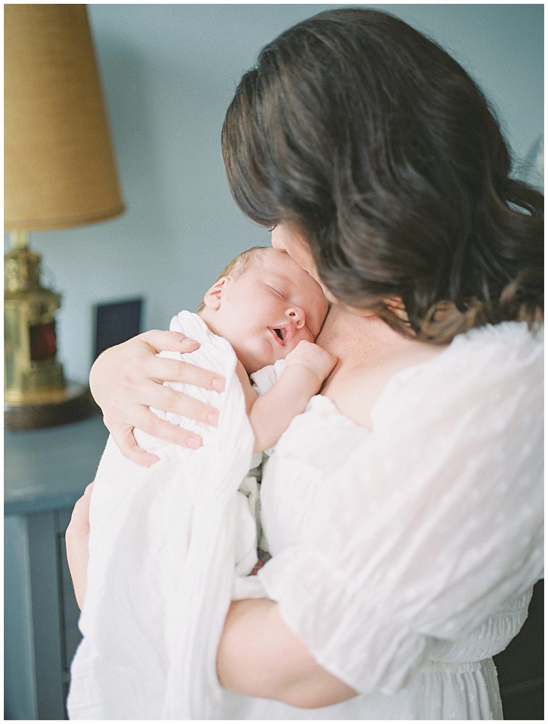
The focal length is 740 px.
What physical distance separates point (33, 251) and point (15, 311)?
0.24 meters

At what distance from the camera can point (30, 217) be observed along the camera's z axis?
5.82ft

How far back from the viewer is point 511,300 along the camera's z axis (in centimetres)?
75

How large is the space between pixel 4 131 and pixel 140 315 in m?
0.64

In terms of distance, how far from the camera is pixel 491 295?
77 centimetres

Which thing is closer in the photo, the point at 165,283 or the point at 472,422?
the point at 472,422

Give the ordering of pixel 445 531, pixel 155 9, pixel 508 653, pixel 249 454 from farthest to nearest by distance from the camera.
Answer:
pixel 155 9, pixel 508 653, pixel 249 454, pixel 445 531

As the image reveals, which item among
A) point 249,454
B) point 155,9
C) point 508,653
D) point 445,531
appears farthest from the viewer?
point 155,9

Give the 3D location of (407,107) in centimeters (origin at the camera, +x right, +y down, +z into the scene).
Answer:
(13, -25, 73)

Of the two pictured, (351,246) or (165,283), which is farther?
(165,283)

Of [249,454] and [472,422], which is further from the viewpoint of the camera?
[249,454]

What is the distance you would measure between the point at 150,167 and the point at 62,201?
1.34 ft

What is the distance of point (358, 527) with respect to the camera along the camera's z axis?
0.68 m

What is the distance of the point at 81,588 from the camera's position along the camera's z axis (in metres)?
0.91

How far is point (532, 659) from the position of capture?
1418 millimetres

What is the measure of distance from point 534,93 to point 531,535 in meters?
1.99

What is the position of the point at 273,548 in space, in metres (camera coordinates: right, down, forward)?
(0.00, 0.21, 0.83)

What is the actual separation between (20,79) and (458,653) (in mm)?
1532

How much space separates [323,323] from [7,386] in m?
1.17

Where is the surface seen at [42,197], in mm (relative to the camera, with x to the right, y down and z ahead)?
(-556, -396, 1776)

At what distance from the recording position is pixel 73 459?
1.74 meters

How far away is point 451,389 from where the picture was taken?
2.24ft

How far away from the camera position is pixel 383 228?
0.73 m
